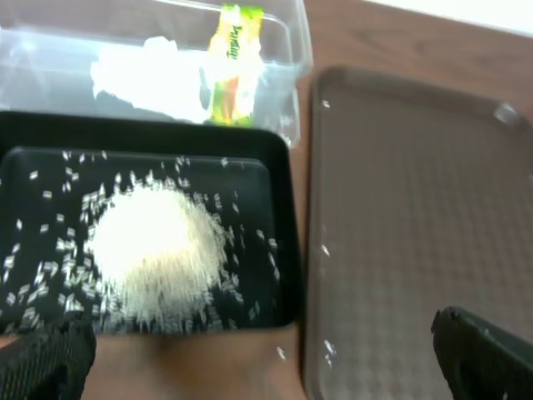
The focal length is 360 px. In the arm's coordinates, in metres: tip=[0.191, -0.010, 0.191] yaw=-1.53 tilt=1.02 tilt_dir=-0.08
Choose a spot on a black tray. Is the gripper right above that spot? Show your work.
Black tray: pixel (12, 145)
Spot straight below the gripper: (206, 389)
Offset right in the picture ≈ -0.195 m
Offset up in the picture ≈ 0.195 m
Picture right, in the arm's axes = (cos(yaw), sin(yaw)) = (cos(-1.53), sin(-1.53)) = (0.041, -0.999)
Picture up, in the arm's axes = (-sin(yaw), cos(yaw)) = (0.999, 0.041)
Move = offset right × picture right + offset up × picture up = -0.195 × (0.041, -0.999) + 0.195 × (0.999, 0.041) = (0.187, 0.203) m
Target = tip + move = (0.191, -0.010) + (0.187, 0.203) = (0.378, 0.193) m
Distance to move = √(0.187² + 0.203²) = 0.276 m
Lined up (within 0.02 m)? 0.276 ≥ 0.02, so no
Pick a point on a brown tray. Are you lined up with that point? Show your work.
Brown tray: pixel (442, 228)
Spot straight below the gripper: (206, 389)
Offset right in the picture ≈ 0.232 m
Offset up in the picture ≈ 0.153 m
Picture right, in the arm's axes = (cos(yaw), sin(yaw)) = (cos(-1.53), sin(-1.53)) = (0.041, -0.999)
Picture up, in the arm's axes = (-sin(yaw), cos(yaw)) = (0.999, 0.041)
Move = offset right × picture right + offset up × picture up = 0.232 × (0.041, -0.999) + 0.153 × (0.999, 0.041) = (0.162, -0.225) m
Target = tip + move = (0.191, -0.010) + (0.162, -0.225) = (0.353, -0.235) m
Distance to move = √(0.162² + (-0.225)²) = 0.277 m
Lined up (within 0.02 m)? 0.277 ≥ 0.02, so no
